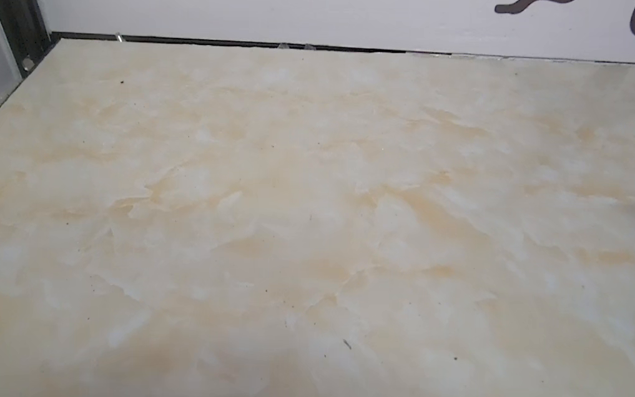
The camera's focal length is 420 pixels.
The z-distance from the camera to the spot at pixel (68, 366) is 0.16 meters.
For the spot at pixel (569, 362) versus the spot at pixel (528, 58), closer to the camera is the spot at pixel (569, 362).
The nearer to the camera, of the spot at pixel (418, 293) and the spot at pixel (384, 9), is the spot at pixel (418, 293).
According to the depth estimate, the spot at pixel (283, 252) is 0.23 meters from the camera.
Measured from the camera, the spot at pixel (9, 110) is 0.28 meters away.
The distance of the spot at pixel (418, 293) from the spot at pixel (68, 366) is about 0.17 meters.
